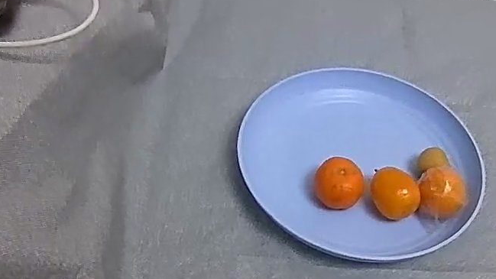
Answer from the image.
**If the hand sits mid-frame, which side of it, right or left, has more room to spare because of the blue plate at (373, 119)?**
Left.

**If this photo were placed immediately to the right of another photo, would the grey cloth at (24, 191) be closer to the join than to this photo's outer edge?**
Yes.

